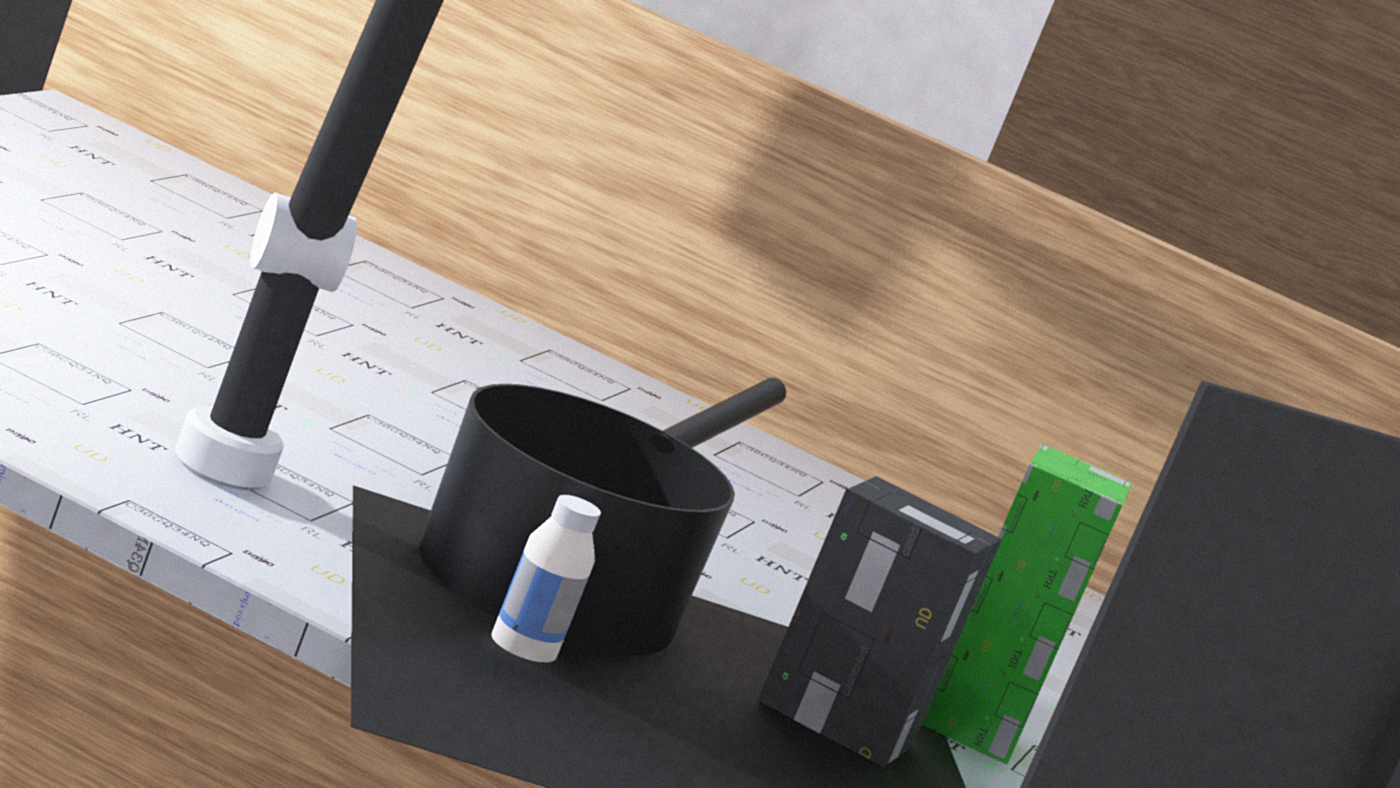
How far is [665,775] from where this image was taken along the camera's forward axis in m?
2.120

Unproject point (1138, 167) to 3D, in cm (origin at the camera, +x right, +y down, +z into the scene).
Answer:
(58.7, -30.3, 441.5)

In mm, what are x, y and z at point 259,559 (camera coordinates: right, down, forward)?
(-295, 111, 2207)

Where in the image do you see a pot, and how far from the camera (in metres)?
[625,533], 2.247 metres

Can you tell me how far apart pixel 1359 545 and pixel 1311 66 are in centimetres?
238.3

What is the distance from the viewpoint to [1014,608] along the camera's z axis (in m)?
2.354

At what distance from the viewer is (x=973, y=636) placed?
2.365 metres

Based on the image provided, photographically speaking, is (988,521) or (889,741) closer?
(889,741)

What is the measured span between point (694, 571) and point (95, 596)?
106.8 cm

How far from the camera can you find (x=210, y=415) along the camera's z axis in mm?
2327

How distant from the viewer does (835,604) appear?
2277 millimetres

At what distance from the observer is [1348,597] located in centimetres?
204.3

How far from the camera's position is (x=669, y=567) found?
2279 mm

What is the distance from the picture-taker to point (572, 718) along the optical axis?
2.151 metres

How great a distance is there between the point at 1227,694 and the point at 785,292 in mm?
960

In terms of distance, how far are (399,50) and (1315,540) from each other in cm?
67.9

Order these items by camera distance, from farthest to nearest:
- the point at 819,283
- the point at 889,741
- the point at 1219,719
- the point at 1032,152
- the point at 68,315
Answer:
the point at 1032,152 > the point at 819,283 > the point at 68,315 > the point at 889,741 > the point at 1219,719

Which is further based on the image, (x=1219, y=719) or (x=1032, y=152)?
(x=1032, y=152)
